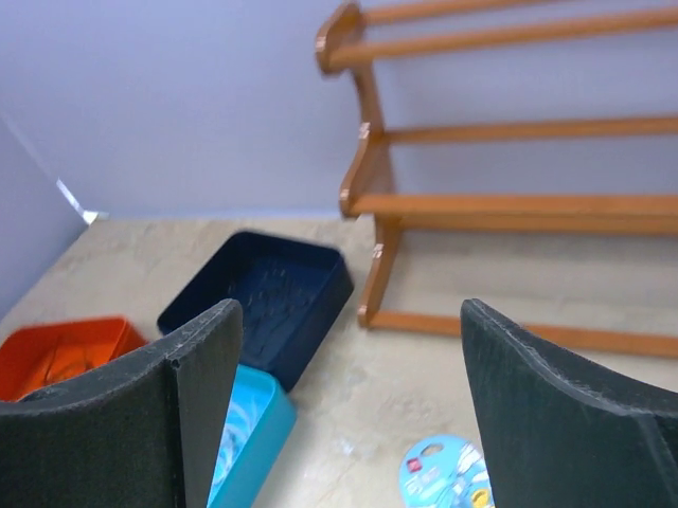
[request] In three-dimensional space, how far apart are the point at (287, 489) and the point at (244, 306)?
[reply] 25cm
[request] Between the point at (580, 424) and the point at (299, 293), which is nearer the lens?
[reply] The point at (580, 424)
[request] Can you measure the point at (580, 424) to the point at (652, 401)?
[reply] 1cm
[request] Find the depth of the point at (287, 489).
[reply] 43cm
[request] Does the point at (244, 306) appear deeper in the image than the point at (182, 148)?
[reply] No
[request] Please tell me the depth of the point at (248, 402) as seen from the camera.
[reply] 51cm
